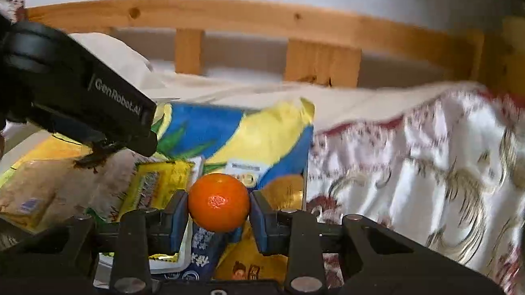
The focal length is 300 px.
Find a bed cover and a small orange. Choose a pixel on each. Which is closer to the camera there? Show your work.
Bed cover: pixel (437, 163), depth ≈ 23.4 cm
Small orange: pixel (218, 199), depth ≈ 12.6 cm
Depths: 12.6 < 23.4
Answer: small orange
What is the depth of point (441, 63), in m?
0.38
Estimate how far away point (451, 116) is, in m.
0.25
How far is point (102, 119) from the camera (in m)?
0.13
